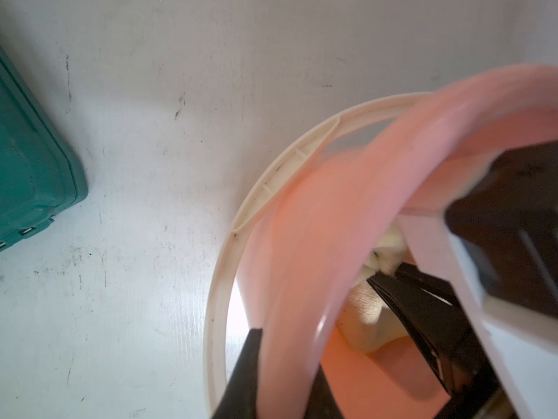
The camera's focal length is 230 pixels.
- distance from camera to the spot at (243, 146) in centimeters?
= 25.0
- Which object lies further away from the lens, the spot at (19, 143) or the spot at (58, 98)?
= spot at (58, 98)
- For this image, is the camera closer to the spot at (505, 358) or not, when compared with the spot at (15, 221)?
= Yep
